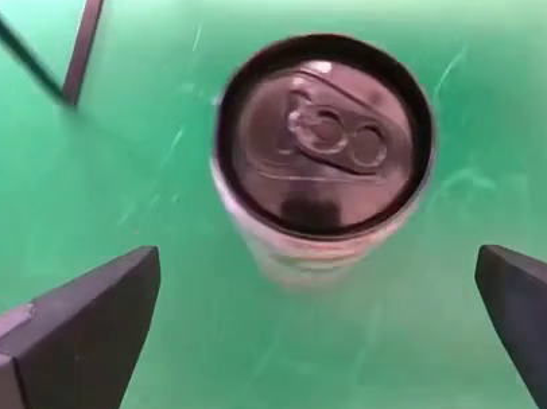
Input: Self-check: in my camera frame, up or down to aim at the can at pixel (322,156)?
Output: Up
